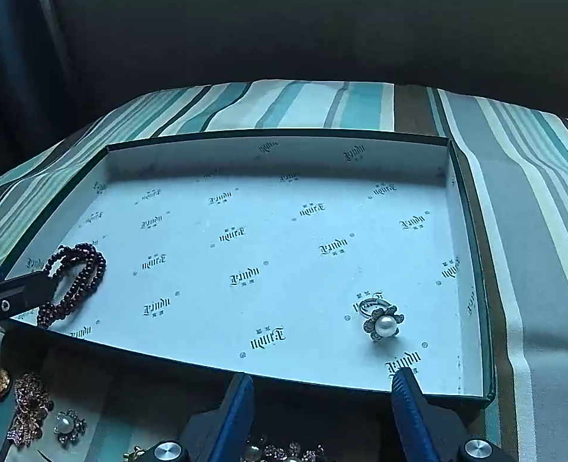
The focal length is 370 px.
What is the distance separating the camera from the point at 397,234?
23.4cm

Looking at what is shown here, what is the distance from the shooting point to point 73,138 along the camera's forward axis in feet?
1.892

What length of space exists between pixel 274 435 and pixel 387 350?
0.232 feet

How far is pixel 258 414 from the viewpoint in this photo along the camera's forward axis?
0.515ft

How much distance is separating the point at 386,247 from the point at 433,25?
618mm

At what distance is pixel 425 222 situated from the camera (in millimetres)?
240

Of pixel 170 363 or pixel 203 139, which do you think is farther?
pixel 203 139

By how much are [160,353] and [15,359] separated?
0.132 metres

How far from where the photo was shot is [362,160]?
29.0 cm

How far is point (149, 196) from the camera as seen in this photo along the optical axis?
0.315 metres

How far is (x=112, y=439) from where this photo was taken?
15.4cm

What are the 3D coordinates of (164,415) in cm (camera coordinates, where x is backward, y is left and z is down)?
(-16.2, 6.4, 9.2)

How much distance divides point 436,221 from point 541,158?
213mm

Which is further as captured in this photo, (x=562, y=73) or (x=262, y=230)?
(x=562, y=73)

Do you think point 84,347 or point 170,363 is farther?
point 84,347

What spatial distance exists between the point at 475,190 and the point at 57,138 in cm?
96.0

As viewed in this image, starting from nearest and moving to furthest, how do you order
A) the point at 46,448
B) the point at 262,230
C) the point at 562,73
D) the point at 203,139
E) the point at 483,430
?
the point at 483,430 < the point at 46,448 < the point at 262,230 < the point at 203,139 < the point at 562,73

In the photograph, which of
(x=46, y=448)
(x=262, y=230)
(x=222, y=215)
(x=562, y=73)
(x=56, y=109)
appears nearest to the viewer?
(x=46, y=448)

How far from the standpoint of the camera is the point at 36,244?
264 mm

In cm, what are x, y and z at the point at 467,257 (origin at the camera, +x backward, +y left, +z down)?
(-18.7, -10.3, 1.2)

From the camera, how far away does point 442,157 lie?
26.7 centimetres

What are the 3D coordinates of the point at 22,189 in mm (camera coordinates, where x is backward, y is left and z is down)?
(-410, 367, -75)

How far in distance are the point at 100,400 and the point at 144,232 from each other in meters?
0.140
